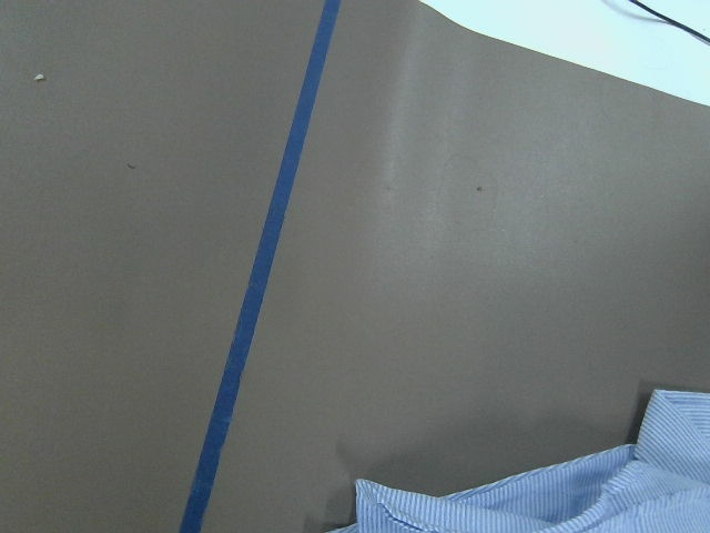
* **distance from camera to point (203, 432) (m):** 0.266
* **farther of point (485, 37) and point (432, 390):** point (485, 37)
* **point (430, 405) distance to camera (m):** 0.291
* **camera depth of point (402, 174) (m):** 0.323
* **point (482, 274) camera range (m):** 0.317
* **point (547, 287) z distance from camera (m):** 0.323
